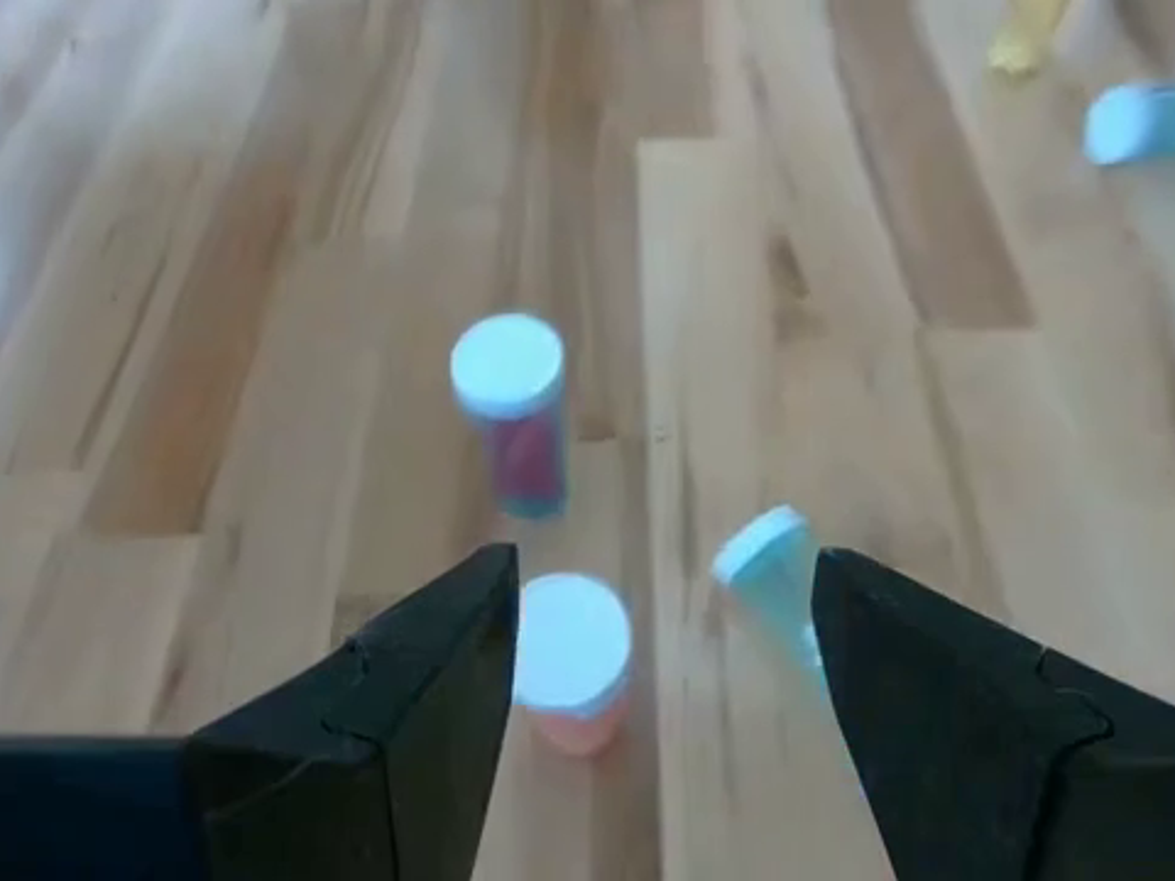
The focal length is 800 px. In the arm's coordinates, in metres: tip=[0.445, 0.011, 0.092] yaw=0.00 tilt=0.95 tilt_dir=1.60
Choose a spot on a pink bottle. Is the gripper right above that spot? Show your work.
Pink bottle: pixel (571, 659)
Where the gripper would land: (671, 761)
Error right in the image ≈ -0.019 m
Error up in the image ≈ 0.005 m
Image right, in the arm's axes = (cos(yaw), sin(yaw)) = (cos(0.00), sin(0.00)) = (1.000, 0.000)
Image up, in the arm's axes = (-sin(yaw), cos(yaw)) = (0.000, 1.000)
Move = error right · image right + error up · image up = -0.019 · (1.000, 0.000) + 0.005 · (0.000, 1.000) = (-0.019, 0.005) m
New position = tip + move = (0.445, 0.011) + (-0.019, 0.005) = (0.426, 0.016) m
Length of the move = √((-0.019)² + 0.005²) = 0.01965 m
Lined up (within 0.02 m)? 0.01965 < 0.02, so yes
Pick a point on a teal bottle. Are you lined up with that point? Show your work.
Teal bottle: pixel (772, 568)
Where the gripper would land: (671, 761)
Error right in the image ≈ 0.028 m
Error up in the image ≈ 0.043 m
Image right, in the arm's axes = (cos(yaw), sin(yaw)) = (cos(0.00), sin(0.00)) = (1.000, 0.000)
Image up, in the arm's axes = (-sin(yaw), cos(yaw)) = (0.000, 1.000)
Move = error right · image right + error up · image up = 0.028 · (1.000, 0.000) + 0.043 · (0.000, 1.000) = (0.028, 0.043) m
New position = tip + move = (0.445, 0.011) + (0.028, 0.043) = (0.473, 0.054) m
Length of the move = √(0.028² + 0.043²) = 0.051 m
Lined up (within 0.02 m)? 0.051 ≥ 0.02, so no
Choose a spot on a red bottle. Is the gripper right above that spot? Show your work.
Red bottle: pixel (512, 409)
Where the gripper would land: (671, 761)
Error right in the image ≈ -0.035 m
Error up in the image ≈ 0.065 m
Image right, in the arm's axes = (cos(yaw), sin(yaw)) = (cos(0.00), sin(0.00)) = (1.000, 0.000)
Image up, in the arm's axes = (-sin(yaw), cos(yaw)) = (0.000, 1.000)
Move = error right · image right + error up · image up = -0.035 · (1.000, 0.000) + 0.065 · (0.000, 1.000) = (-0.035, 0.065) m
New position = tip + move = (0.445, 0.011) + (-0.035, 0.065) = (0.410, 0.076) m
Length of the move = √((-0.035)² + 0.065²) = 0.074 m
Lined up (within 0.02 m)? 0.074 ≥ 0.02, so no
